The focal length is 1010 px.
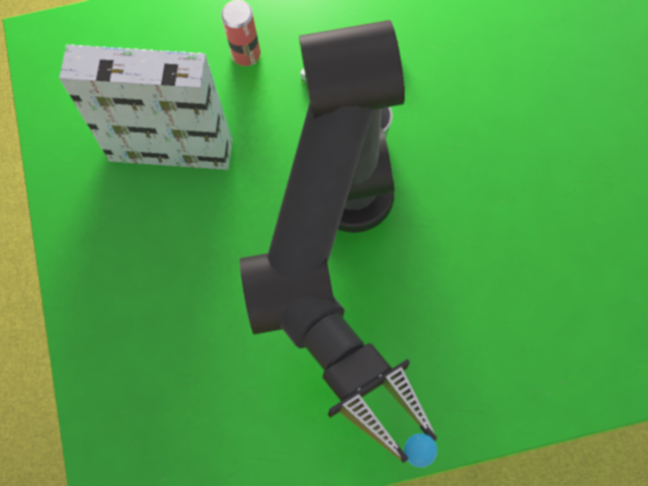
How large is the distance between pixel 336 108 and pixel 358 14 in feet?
2.21

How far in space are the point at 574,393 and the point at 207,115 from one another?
71.3cm

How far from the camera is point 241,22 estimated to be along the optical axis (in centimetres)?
166.7

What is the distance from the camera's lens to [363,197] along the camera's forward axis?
5.291 ft

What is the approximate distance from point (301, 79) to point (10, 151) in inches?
44.55

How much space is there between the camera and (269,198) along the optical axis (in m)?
1.70

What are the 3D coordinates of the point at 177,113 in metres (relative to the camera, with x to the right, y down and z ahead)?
(-0.223, -0.197, 1.540)

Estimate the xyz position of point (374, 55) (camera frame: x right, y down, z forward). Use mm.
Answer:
(58, -218, 1166)

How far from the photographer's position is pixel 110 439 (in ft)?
5.18

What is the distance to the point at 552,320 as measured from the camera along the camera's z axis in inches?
63.24

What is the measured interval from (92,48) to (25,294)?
1136 millimetres

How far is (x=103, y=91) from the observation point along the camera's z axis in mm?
1495

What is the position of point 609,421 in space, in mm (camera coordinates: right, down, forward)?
(441, 276, 1547)

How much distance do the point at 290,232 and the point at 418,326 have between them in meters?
0.43

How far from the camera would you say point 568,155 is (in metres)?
1.70

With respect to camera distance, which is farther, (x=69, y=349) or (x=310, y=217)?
(x=69, y=349)

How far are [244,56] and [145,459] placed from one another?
2.294ft

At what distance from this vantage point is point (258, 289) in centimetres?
127.2

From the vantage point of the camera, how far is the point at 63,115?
5.826ft
